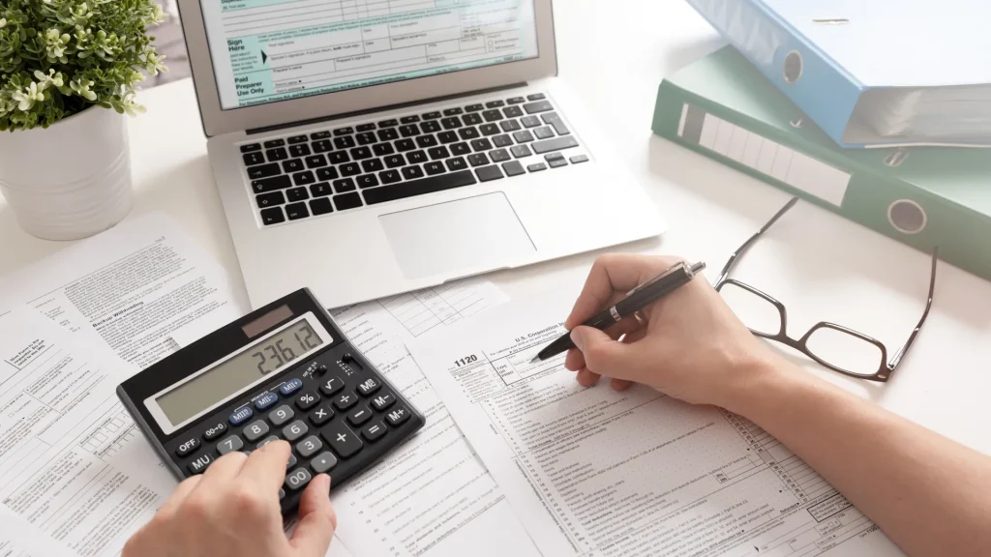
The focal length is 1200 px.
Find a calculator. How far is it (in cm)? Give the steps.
Position in the image: (272, 398)
Endpoints: (117, 393), (420, 413)
Span in pixels = sqrt((420 - 117)**2 + (413 - 393)**2) = 304 px
Real span ~ 19.5 cm
Distance = focal length * real span / span in pixels = 1200 * 19.5 / 304 = 77.0 cm
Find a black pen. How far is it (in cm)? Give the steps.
Position in the image: (629, 304)
Endpoints: (530, 361), (701, 262)
Span in pixels = sqrt((701 - 530)**2 + (361 - 262)**2) = 198 px
Real span ~ 13.0 cm
Distance = focal length * real span / span in pixels = 1200 * 13.0 / 198 = 78.8 cm
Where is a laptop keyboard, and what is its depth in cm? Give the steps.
Position in the image: (405, 156)
Endpoints: (253, 183), (568, 129)
Span in pixels = sqrt((568 - 253)**2 + (183 - 129)**2) = 320 px
Real span ~ 26.0 cm
Distance = focal length * real span / span in pixels = 1200 * 26.0 / 320 = 97.5 cm
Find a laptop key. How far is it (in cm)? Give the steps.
Position in the image: (419, 187)
Endpoints: (365, 197), (473, 176)
Span in pixels = sqrt((473 - 365)**2 + (197 - 176)**2) = 110 px
Real span ~ 8.8 cm
Distance = focal length * real span / span in pixels = 1200 * 8.8 / 110 = 96.0 cm
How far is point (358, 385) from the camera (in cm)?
78.5
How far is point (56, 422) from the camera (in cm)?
78.3
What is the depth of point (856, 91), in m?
0.904
